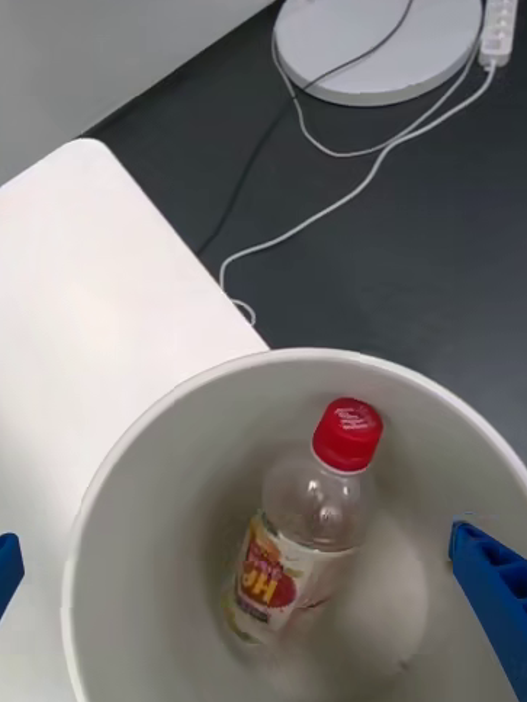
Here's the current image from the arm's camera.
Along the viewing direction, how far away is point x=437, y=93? 1.590 m
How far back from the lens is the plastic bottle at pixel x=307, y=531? 0.312 m
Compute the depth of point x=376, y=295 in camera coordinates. 1.349 m
